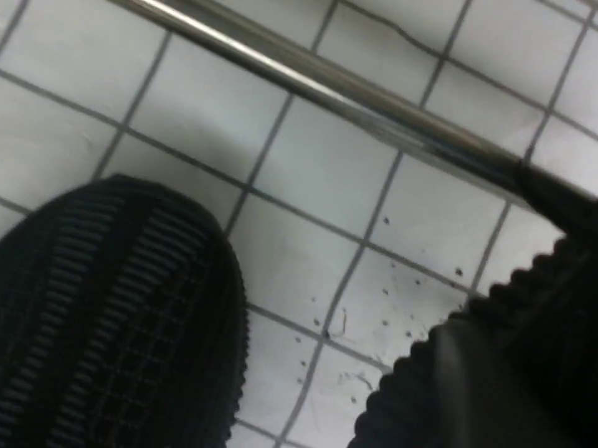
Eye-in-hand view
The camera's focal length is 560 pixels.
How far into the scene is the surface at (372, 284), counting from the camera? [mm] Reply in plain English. The camera sees the surface at (372, 284) at a depth of 210 millimeters.
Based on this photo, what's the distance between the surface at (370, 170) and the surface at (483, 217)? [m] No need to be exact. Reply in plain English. The Euclidean distance from the surface at (370, 170) to the surface at (483, 217) measures 0.05 meters.
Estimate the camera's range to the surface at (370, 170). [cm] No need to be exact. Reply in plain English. The surface at (370, 170) has a depth from the camera of 21 centimeters.
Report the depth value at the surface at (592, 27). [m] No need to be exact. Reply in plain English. The surface at (592, 27) lies at roughly 0.23 meters from the camera.
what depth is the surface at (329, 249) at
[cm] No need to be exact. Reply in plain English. Seen from the camera, the surface at (329, 249) lies at a depth of 21 centimeters.
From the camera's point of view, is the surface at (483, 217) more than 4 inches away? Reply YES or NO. YES.
